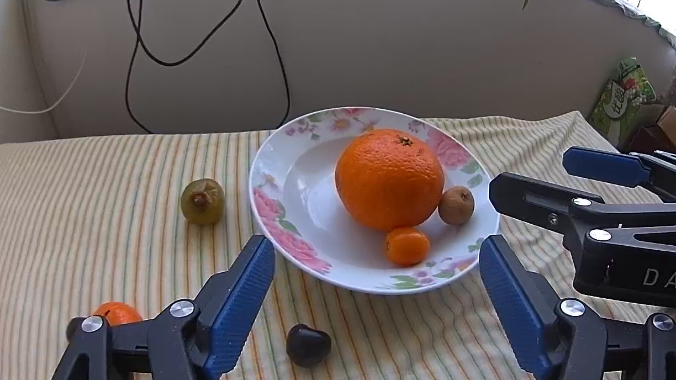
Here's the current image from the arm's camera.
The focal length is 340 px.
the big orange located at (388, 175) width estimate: 68 millimetres
